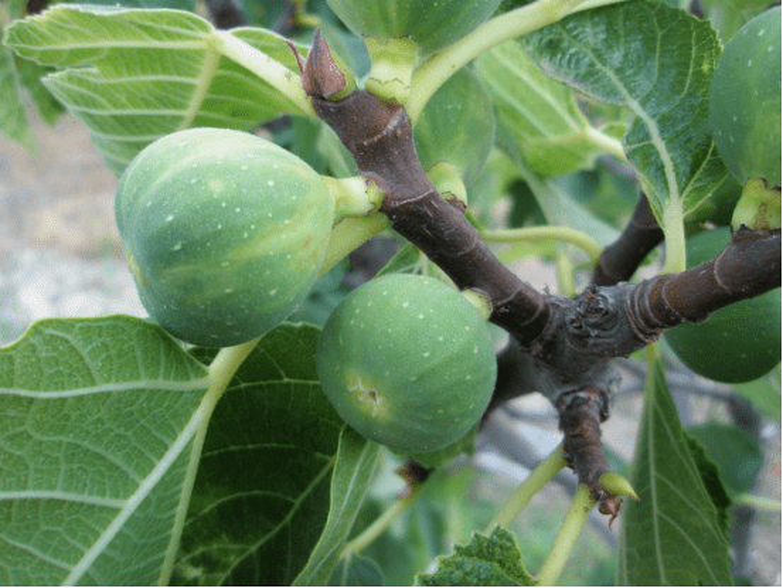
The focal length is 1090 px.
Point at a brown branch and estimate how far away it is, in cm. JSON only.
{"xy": [428, 210], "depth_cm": 23.1}
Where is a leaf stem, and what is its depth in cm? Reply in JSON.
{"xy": [547, 235], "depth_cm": 29.5}
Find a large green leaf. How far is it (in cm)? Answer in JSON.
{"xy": [538, 112], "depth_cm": 36.8}
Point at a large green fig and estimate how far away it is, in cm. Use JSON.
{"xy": [223, 234], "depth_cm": 20.6}
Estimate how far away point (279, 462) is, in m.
0.268
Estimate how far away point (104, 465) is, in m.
0.236
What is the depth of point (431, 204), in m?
0.231
